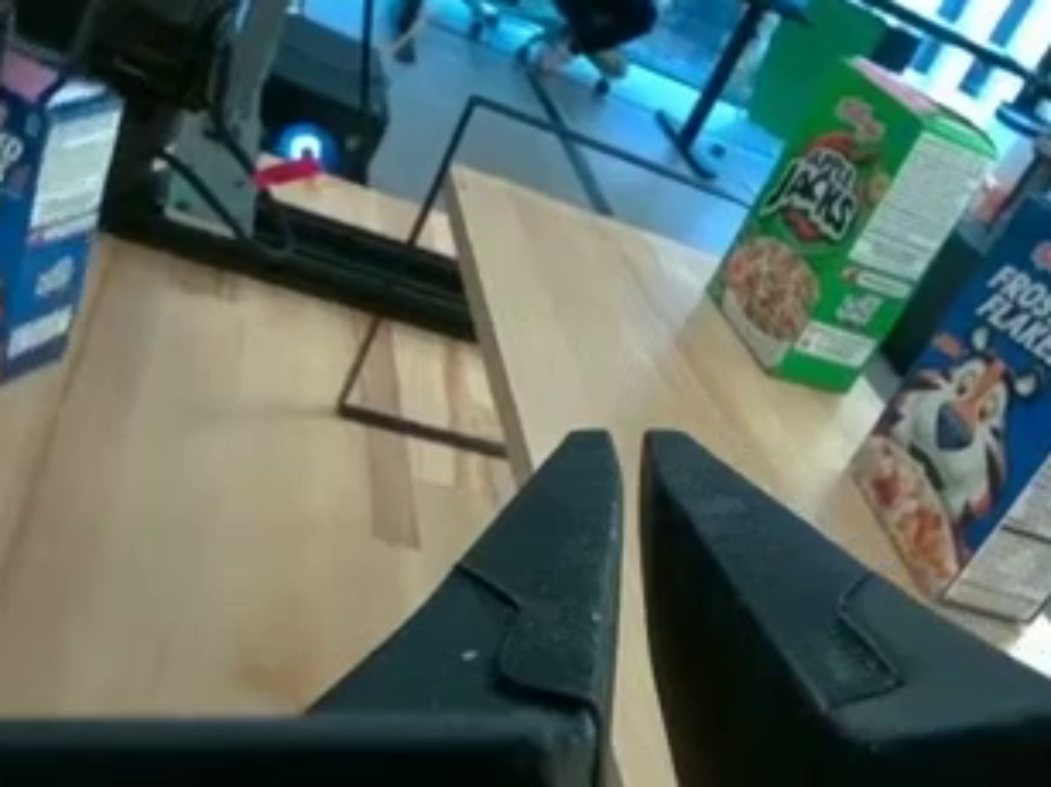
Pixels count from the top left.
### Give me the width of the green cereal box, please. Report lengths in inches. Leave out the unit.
3.0

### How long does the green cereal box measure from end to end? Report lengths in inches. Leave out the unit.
4.9

